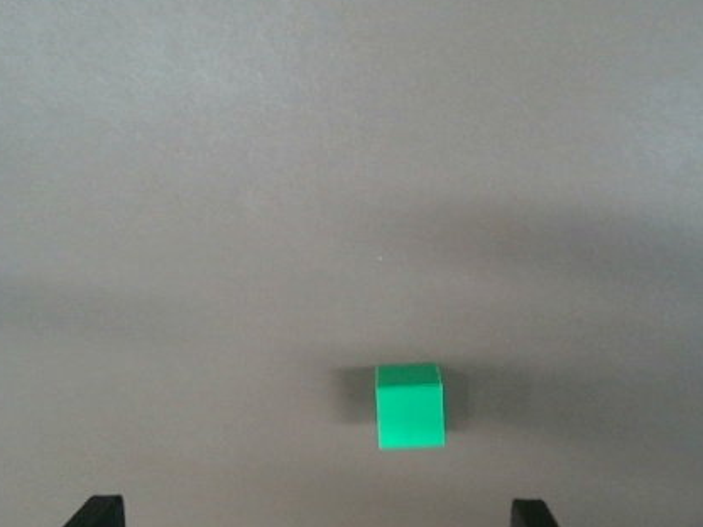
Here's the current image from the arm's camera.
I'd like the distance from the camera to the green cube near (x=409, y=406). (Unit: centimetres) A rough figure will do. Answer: 33 cm.
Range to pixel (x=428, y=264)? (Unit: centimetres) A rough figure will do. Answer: 35 cm.
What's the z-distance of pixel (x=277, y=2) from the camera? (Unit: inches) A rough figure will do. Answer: 13 in.
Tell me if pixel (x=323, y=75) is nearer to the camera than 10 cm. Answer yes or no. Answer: No.
